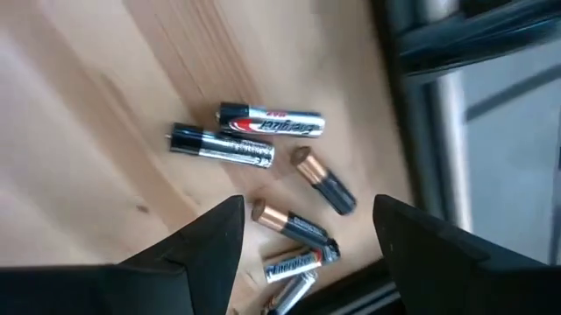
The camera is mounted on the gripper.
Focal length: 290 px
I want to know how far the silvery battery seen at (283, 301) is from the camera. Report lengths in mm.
approx. 187 mm
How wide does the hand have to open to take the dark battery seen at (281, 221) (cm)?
approx. 1.3 cm
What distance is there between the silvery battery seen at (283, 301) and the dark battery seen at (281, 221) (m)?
approx. 0.066 m
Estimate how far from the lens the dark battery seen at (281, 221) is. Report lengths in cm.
approx. 15.8 cm
